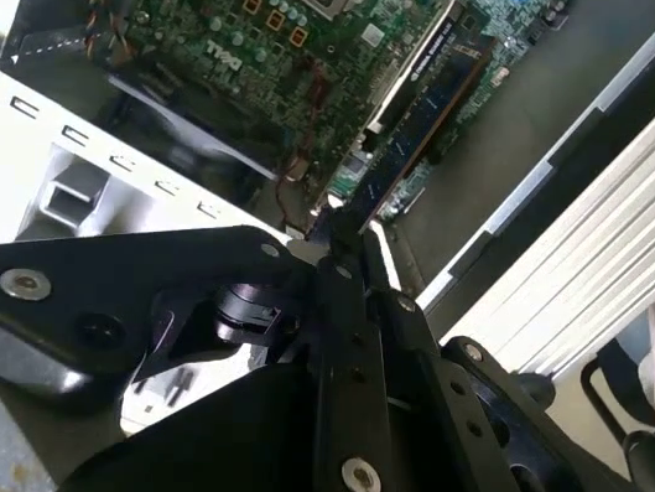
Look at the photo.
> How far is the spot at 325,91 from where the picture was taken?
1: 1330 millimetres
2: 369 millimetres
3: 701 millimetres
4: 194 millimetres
2: 369 millimetres
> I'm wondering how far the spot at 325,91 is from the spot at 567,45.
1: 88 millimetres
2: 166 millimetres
2: 166 millimetres
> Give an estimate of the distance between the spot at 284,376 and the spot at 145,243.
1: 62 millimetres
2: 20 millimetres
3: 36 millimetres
3: 36 millimetres
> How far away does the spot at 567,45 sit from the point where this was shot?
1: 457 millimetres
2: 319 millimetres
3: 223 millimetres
2: 319 millimetres
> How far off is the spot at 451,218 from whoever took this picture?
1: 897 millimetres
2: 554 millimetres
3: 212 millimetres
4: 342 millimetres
4: 342 millimetres
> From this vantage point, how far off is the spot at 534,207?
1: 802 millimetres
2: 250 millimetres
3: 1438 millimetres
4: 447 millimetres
2: 250 millimetres
